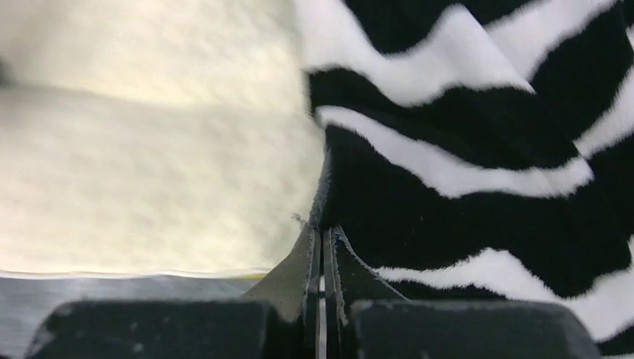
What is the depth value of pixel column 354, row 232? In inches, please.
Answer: 8.2 in.
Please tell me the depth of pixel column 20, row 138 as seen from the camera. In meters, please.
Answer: 0.208 m.
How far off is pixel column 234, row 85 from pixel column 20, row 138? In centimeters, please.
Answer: 11.6 cm.
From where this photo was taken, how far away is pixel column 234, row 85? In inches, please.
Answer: 8.7 in.
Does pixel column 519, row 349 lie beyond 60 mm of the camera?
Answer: No.
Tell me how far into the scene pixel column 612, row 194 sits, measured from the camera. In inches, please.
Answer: 9.4 in.
